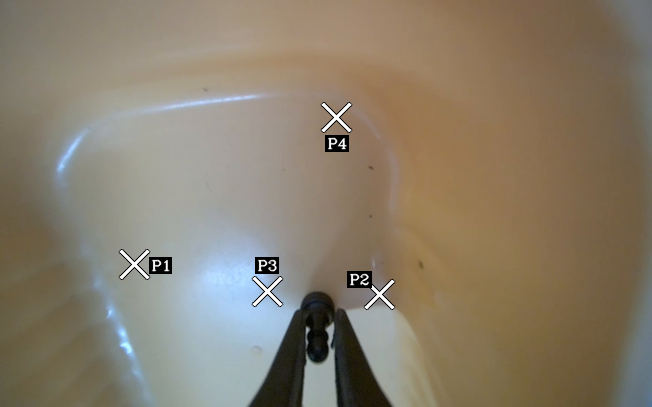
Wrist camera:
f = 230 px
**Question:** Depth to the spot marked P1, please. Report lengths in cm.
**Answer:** The depth is 10 centimeters.

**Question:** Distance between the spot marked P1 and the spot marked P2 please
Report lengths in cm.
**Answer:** The distance is about 11 centimeters.

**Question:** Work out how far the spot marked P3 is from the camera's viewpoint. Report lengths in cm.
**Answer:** 10 centimeters from the camera.

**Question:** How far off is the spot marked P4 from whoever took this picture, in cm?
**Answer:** I'd say 8 centimeters.

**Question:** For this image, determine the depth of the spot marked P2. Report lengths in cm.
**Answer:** It's 10 centimeters away.

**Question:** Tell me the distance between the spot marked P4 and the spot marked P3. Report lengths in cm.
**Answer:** Approximately 7 centimeters.

